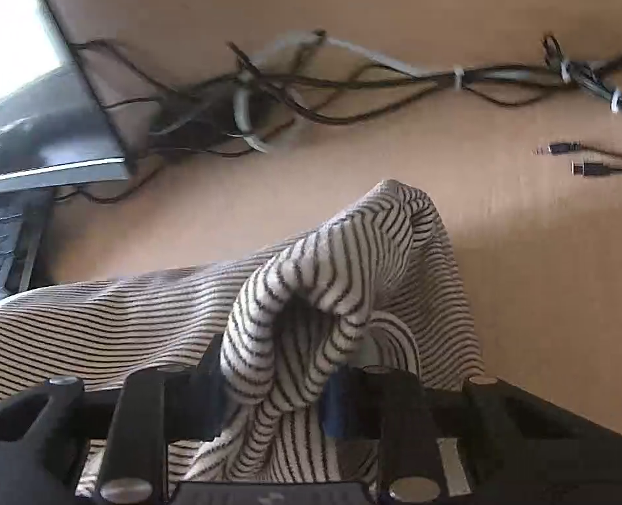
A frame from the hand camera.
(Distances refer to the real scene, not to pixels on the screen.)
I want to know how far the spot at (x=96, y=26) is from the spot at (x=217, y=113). 0.181 meters
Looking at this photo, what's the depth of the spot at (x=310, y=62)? 0.386 meters
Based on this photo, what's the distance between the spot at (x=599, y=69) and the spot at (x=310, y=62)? 0.235 meters
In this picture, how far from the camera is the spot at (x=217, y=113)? 0.430 meters
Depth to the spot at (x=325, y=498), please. 0.057 meters
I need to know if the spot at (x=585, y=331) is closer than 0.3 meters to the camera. yep
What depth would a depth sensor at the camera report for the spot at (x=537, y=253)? 0.250 meters
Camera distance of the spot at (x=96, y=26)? 0.441 meters
